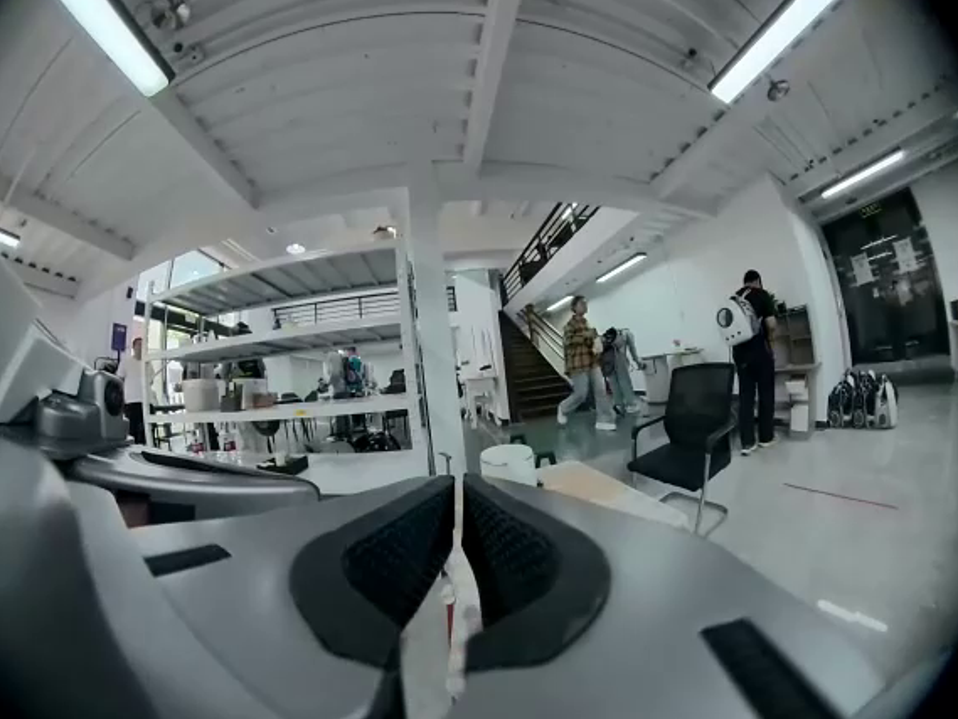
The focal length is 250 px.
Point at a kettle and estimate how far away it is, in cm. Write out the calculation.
Location: (505, 462)
Edges: (480, 464), (534, 464)
Size in pixels = 534 − 480 = 54 px
Physical size ≈ 12.7 cm
Depth = focal length × physical size ÷ size in pixels = 250 × 12.7 ÷ 54 = 58.8 cm
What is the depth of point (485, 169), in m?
1.885
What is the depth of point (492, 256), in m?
7.670
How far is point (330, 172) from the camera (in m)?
1.735
